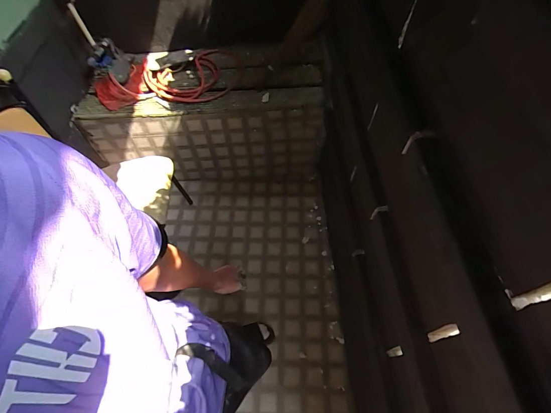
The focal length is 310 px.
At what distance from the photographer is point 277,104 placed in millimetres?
1560

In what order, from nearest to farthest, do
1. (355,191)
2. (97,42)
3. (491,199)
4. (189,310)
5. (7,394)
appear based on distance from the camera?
(7,394)
(189,310)
(491,199)
(97,42)
(355,191)

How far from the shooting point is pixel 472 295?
2.166 ft

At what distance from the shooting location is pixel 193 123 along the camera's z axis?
4.975ft

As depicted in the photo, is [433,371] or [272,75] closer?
[433,371]

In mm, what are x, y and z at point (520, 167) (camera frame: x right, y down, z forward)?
(476, -77, 596)

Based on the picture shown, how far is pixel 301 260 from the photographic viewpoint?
1.674 metres

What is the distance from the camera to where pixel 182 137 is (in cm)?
159.1

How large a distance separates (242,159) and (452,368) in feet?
4.598

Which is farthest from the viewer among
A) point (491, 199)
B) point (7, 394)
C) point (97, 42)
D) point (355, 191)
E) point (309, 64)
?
point (355, 191)

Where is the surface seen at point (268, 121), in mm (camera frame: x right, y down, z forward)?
(-38, -441, 1579)

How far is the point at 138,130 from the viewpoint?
4.959 feet

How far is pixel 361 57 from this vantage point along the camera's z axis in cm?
156.4

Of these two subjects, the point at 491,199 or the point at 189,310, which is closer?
the point at 189,310

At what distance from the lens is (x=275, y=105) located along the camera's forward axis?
1545 millimetres

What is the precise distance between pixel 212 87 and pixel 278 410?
5.061 ft

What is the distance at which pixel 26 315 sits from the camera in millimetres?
188

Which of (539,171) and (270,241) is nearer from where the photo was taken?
(539,171)

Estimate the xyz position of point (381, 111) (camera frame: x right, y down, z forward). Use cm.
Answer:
(63.7, -57.7, 184.8)

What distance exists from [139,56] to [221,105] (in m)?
0.555

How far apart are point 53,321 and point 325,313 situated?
4.762ft

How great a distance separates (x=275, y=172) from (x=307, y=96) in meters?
0.496

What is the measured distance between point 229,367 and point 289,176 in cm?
150.3
